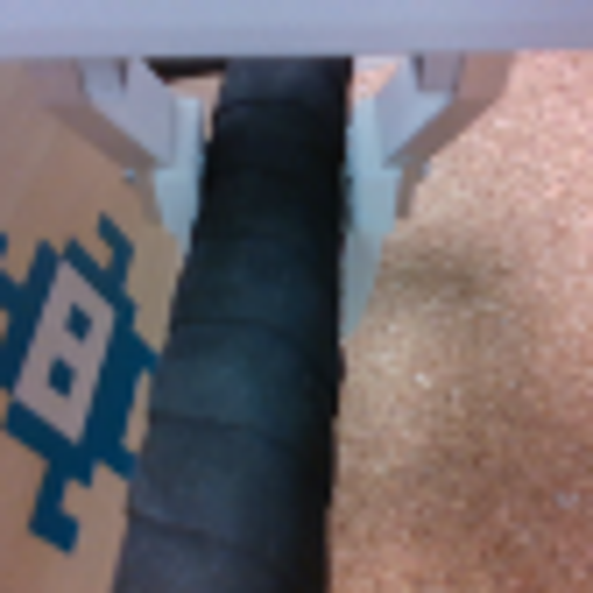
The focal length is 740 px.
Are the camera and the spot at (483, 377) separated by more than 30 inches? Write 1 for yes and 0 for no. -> 0
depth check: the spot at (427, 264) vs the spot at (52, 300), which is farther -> The spot at (427, 264).
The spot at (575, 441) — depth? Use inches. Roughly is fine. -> 10 inches.
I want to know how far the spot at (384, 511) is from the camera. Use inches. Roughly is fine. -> 10 inches.
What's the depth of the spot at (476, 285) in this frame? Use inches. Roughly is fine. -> 12 inches.
